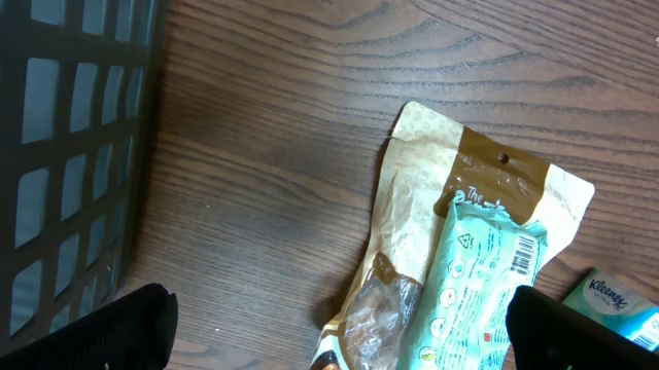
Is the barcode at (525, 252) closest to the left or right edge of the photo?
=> right
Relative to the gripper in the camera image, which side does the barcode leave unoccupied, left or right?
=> left
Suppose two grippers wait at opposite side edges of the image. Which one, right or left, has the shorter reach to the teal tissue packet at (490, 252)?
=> right
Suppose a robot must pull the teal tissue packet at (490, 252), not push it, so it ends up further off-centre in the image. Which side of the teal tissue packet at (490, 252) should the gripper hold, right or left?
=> right
